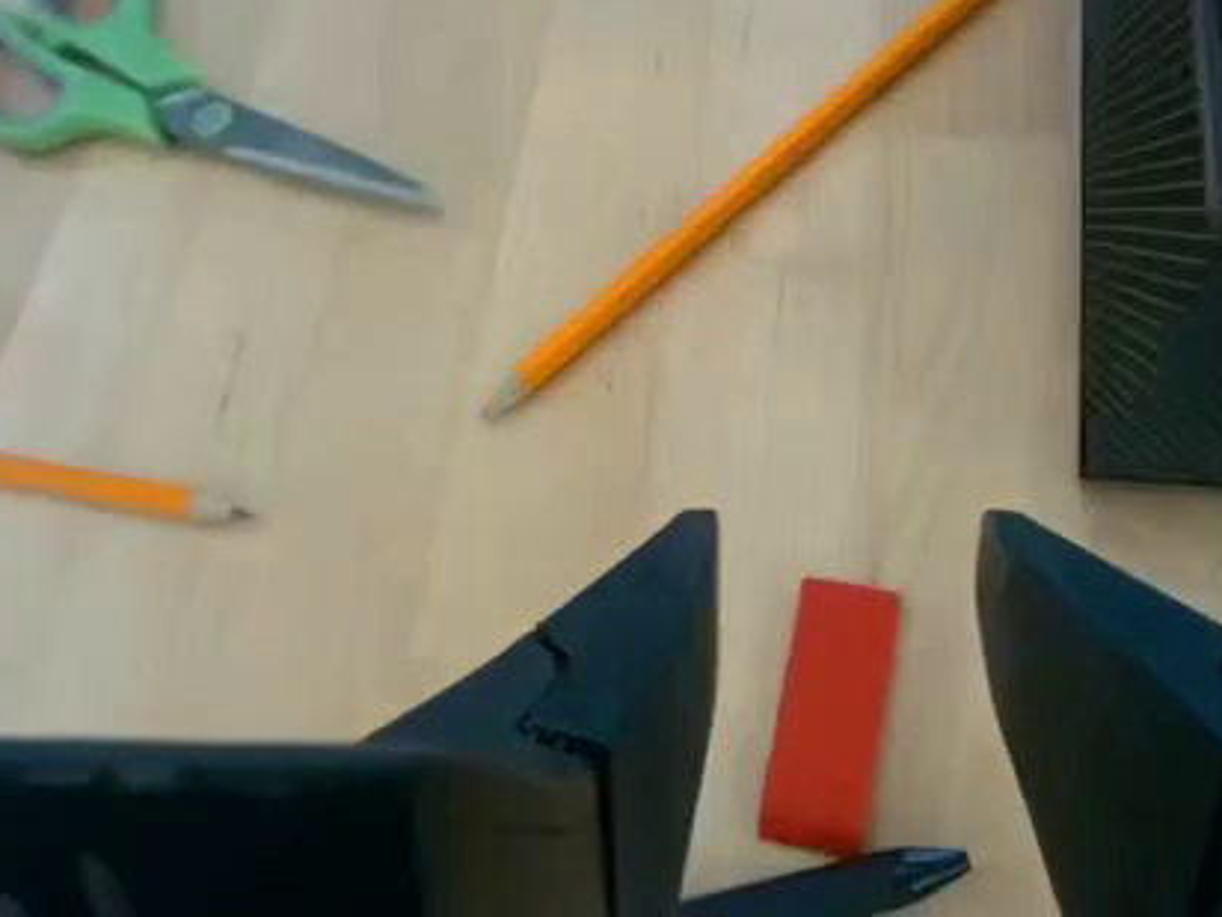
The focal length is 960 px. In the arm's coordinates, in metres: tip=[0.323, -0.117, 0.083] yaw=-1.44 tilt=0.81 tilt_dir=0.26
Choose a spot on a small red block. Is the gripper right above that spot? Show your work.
Small red block: pixel (831, 719)
Spot straight below the gripper: (850, 687)
Gap right in the image ≈ -0.004 m
Gap up in the image ≈ -0.007 m
Image right, in the arm's axes = (cos(yaw), sin(yaw)) = (cos(-1.44), sin(-1.44)) = (0.130, -0.991)
Image up, in the arm's axes = (-sin(yaw), cos(yaw)) = (0.991, 0.130)
Move = gap right × image right + gap up × image up = -0.004 × (0.130, -0.991) + (-0.007) × (0.991, 0.130) = (-0.007, 0.003) m
Goal = tip + move = (0.323, -0.117) + (-0.007, 0.003) = (0.316, -0.114) m
Distance to move = √((-0.007)² + 0.003²) = 0.008 m
Lined up (within 0.02 m)? 0.008 < 0.02, so yes
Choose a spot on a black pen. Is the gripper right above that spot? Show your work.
Black pen: pixel (923, 868)
Spot straight below the gripper: (850, 687)
Gap right in the image ≈ 0.012 m
Gap up in the image ≈ -0.033 m
Image right, in the arm's axes = (cos(yaw), sin(yaw)) = (cos(-1.44), sin(-1.44)) = (0.130, -0.991)
Image up, in the arm's axes = (-sin(yaw), cos(yaw)) = (0.991, 0.130)
Move = gap right × image right + gap up × image up = 0.012 × (0.130, -0.991) + (-0.033) × (0.991, 0.130) = (-0.031, -0.016) m
Goal = tip + move = (0.323, -0.117) + (-0.031, -0.016) = (0.292, -0.133) m
Distance to move = √((-0.031)² + (-0.016)²) = 0.035 m
Lined up (within 0.02 m)? 0.035 ≥ 0.02, so no
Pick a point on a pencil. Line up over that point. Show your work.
Pencil: pixel (654, 265)
Spot straight below the gripper: (850, 687)
Gap right in the image ≈ -0.042 m
Gap up in the image ≈ 0.099 m
Image right, in the arm's axes = (cos(yaw), sin(yaw)) = (cos(-1.44), sin(-1.44)) = (0.130, -0.991)
Image up, in the arm's axes = (-sin(yaw), cos(yaw)) = (0.991, 0.130)
Move = gap right × image right + gap up × image up = -0.042 × (0.130, -0.991) + 0.099 × (0.991, 0.130) = (0.093, 0.054) m
Goal = tip + move = (0.323, -0.117) + (0.093, 0.054) = (0.416, -0.063) m
Distance to move = √(0.093² + 0.054²) = 0.108 m
Lined up before the move (within 0.02 m)? 0.108 ≥ 0.02, so no
